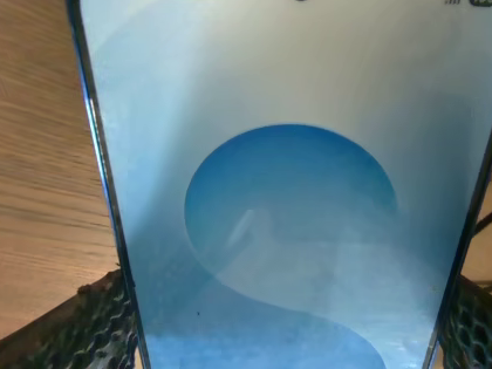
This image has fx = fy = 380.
Question: how far is the phone near x=300, y=75 away from the gripper tips
Answer: 57 mm.

